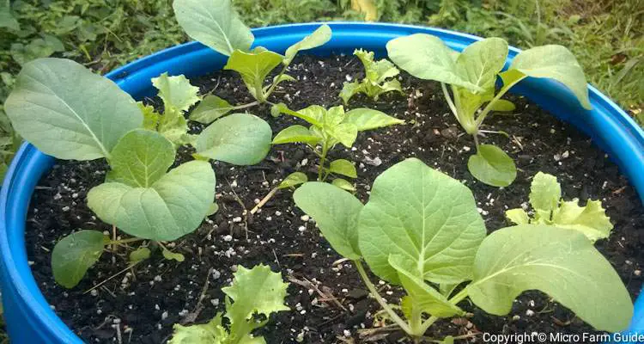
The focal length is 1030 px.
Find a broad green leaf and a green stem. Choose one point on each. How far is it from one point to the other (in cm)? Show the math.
Broad green leaf: pixel (549, 274), depth: about 67.4 cm
Green stem: pixel (380, 298), depth: about 73.9 cm
Offset across the image: about 11.0 cm
Depth offset = 73.9 - 67.4 = 6.5 cm
Distance = sqrt(offset across the image^2 + depth offset^2) = sqrt(11.0^2 + 6.5^2) = 12.8 cm
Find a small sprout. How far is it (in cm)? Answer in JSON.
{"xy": [373, 78], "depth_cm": 91.8}
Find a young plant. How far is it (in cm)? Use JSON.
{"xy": [458, 251], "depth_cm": 71.5}
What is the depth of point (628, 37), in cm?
120.4
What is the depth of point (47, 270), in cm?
79.0
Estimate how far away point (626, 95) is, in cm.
111.2
